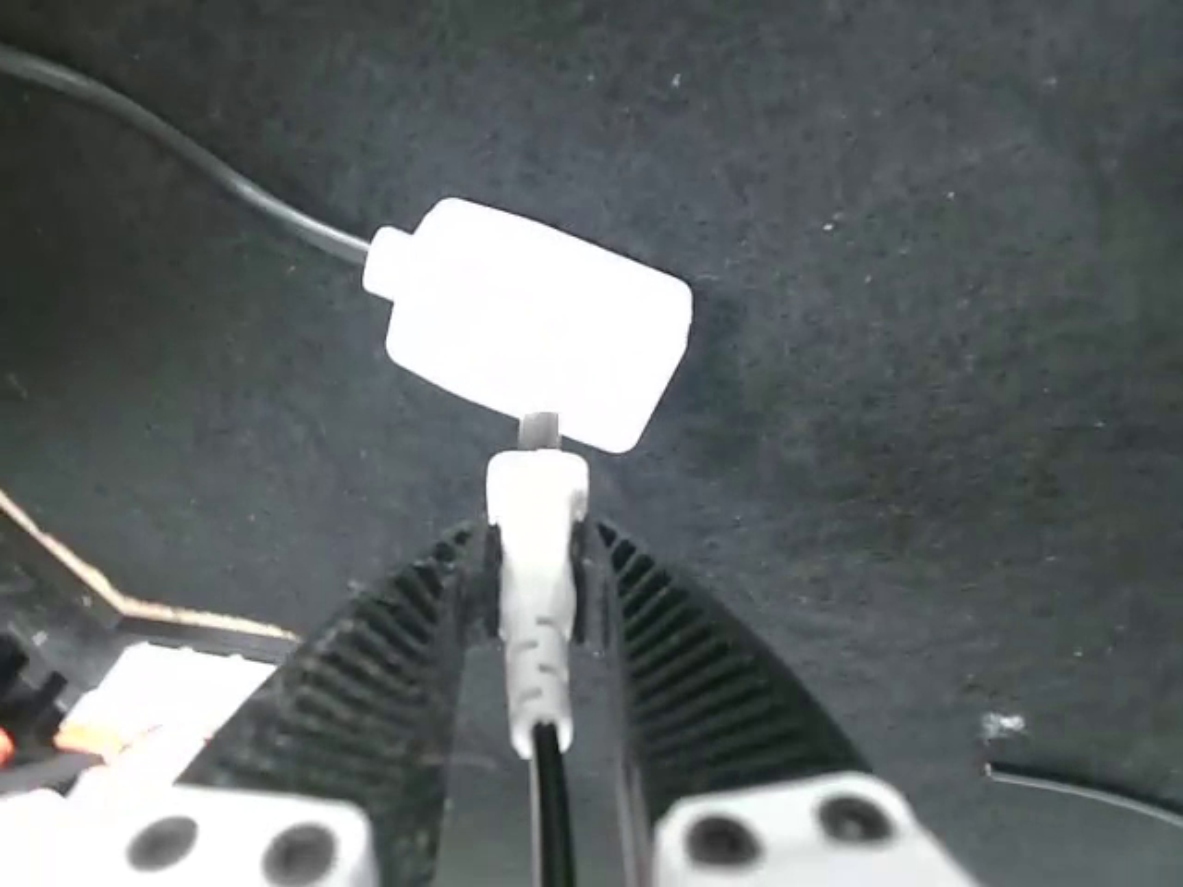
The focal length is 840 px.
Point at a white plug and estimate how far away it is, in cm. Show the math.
Pixel: (524, 318)
Edges: (368, 257), (670, 378)
Size in pixels = √((670 − 368)² + (378 − 257)²) = 325 px
Real size ≈ 6.0 cm
Distance from the camera = focal length × real size ÷ size in pixels = 840 × 6.0 ÷ 325 = 15.5 cm
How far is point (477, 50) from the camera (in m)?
0.134
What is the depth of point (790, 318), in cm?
15.3
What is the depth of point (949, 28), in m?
0.121
